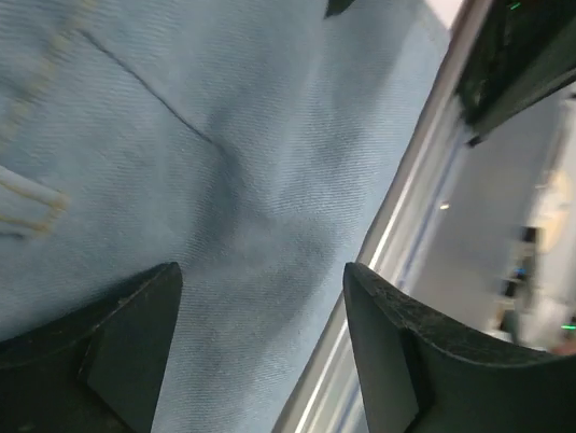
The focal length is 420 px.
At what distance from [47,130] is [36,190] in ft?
0.053

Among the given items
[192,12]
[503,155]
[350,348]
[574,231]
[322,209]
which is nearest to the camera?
[192,12]

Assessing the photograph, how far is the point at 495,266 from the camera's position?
63.3 centimetres

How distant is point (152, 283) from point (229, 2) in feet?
0.317

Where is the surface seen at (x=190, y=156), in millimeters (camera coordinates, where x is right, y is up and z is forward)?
(-34, 21, 147)

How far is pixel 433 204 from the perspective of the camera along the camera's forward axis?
37.1cm

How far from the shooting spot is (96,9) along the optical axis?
0.372 feet

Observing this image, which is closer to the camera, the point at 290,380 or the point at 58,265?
the point at 58,265

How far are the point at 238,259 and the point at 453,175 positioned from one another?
28.6 centimetres

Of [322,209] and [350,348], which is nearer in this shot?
[322,209]

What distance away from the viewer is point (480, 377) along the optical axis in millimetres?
51

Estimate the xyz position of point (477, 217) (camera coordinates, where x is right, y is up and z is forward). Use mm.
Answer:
(221, -1, 497)

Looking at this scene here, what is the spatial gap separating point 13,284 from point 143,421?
0.168ft

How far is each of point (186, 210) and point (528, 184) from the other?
689 mm

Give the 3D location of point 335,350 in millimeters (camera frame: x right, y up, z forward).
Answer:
(31, -89, 278)

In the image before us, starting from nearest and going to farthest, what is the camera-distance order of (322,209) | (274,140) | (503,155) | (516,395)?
1. (516,395)
2. (274,140)
3. (322,209)
4. (503,155)

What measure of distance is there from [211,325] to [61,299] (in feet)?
0.225

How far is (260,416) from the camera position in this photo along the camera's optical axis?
0.730 feet

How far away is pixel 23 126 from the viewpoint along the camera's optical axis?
10.5 centimetres

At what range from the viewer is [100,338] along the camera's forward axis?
0.276 ft

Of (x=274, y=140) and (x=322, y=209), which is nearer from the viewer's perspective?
(x=274, y=140)

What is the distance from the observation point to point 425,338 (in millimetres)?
79

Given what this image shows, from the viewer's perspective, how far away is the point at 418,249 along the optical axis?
36.6 cm
